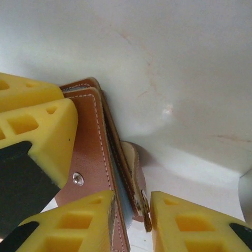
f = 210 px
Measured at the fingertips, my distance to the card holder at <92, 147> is 3.7 centimeters.
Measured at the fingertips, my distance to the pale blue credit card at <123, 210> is 3.5 centimeters.
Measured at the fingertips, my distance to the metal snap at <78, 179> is 4.8 centimeters.
